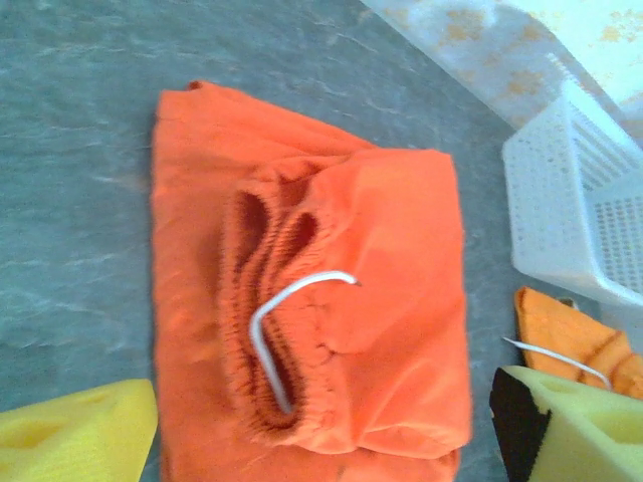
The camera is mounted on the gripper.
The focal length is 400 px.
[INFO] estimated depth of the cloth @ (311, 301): 26 cm
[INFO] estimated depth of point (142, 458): 9 cm
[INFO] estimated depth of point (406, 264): 33 cm
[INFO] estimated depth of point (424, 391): 29 cm
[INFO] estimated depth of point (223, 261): 23 cm
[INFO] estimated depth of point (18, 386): 20 cm
